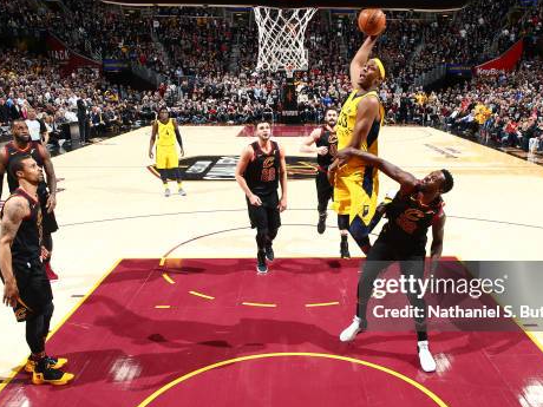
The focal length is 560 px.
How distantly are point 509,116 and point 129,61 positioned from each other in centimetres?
2209

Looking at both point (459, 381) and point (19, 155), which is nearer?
point (459, 381)

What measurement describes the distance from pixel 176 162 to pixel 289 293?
5834 mm

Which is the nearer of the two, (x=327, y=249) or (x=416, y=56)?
(x=327, y=249)

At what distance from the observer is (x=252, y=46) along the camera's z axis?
35.5 metres

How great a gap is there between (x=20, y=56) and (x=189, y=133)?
11862mm

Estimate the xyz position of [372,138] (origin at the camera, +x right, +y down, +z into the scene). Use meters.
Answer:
(0.86, -0.55, 4.75)

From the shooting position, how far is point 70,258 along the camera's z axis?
24.5 ft

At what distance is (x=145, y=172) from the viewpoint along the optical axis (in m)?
14.4

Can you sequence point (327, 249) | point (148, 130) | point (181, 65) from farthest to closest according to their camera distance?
1. point (181, 65)
2. point (148, 130)
3. point (327, 249)

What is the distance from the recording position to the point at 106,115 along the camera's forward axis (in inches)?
947

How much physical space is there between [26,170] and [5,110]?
16.0 m

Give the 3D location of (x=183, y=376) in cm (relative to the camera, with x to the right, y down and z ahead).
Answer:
(-69, 136, 442)

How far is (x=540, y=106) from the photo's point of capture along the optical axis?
65.1 ft

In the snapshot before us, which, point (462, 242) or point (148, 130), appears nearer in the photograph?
point (462, 242)

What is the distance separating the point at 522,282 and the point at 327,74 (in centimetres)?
2668

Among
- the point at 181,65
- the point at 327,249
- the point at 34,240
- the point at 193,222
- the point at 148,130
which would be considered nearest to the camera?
the point at 34,240

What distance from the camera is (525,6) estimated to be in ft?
116

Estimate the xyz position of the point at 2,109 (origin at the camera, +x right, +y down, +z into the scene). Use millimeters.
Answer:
(-8565, -3009, 18399)

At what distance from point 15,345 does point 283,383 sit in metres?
2.52

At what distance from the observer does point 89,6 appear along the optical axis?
121 ft

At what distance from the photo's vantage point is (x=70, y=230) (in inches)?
350

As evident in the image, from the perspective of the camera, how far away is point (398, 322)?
540 cm
